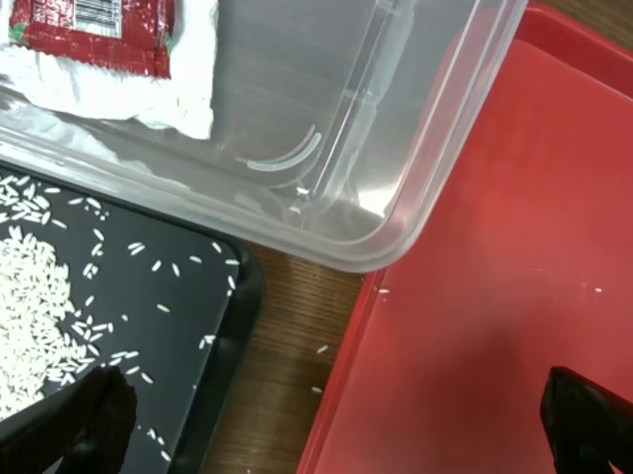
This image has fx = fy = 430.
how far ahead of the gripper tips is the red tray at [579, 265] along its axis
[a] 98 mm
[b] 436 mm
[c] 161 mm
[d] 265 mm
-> [c]
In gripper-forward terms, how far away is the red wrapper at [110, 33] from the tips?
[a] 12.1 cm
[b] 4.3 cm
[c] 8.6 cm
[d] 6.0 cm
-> [a]
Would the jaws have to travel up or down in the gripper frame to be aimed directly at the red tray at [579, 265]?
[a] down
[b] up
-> [a]
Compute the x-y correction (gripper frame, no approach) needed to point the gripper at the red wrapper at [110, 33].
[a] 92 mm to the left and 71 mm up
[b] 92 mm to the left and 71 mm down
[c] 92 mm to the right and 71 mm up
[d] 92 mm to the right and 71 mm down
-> [a]
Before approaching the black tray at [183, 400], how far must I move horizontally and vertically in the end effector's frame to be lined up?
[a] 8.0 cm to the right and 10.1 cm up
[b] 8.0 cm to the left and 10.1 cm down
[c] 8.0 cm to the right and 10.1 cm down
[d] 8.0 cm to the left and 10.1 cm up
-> [b]
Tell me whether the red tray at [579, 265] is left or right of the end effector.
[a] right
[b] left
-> [a]
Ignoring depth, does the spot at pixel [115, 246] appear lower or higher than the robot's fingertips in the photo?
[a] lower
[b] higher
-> [b]
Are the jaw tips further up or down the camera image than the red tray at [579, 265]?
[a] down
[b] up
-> [a]
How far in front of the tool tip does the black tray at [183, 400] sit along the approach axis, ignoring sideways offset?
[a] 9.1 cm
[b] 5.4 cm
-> [a]
